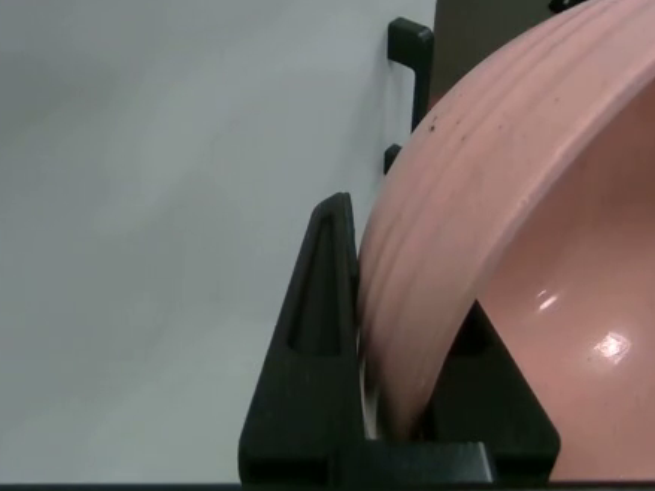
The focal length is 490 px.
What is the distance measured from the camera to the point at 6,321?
0.155m

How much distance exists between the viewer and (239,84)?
0.176 meters

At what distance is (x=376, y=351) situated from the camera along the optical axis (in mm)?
81

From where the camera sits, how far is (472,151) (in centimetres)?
7.5

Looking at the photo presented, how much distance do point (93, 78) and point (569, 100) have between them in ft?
0.408

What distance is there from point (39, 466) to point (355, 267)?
17.6cm

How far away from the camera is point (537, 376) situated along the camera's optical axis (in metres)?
0.150

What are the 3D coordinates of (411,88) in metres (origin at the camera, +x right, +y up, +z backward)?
(0.047, 0.088, -0.276)

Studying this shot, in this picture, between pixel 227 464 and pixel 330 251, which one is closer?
pixel 330 251

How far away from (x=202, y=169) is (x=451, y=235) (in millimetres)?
132

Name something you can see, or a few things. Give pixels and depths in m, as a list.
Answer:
- bowl (575, 221): 0.142 m

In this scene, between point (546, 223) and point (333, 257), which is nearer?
point (333, 257)

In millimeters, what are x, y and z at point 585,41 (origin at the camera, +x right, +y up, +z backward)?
(38, 30, -71)

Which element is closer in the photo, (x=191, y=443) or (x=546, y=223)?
(x=546, y=223)

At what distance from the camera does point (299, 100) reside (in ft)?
0.671

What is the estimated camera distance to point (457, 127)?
3.23 inches

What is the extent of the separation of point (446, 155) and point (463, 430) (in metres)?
0.042

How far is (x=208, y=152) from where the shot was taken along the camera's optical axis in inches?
7.17
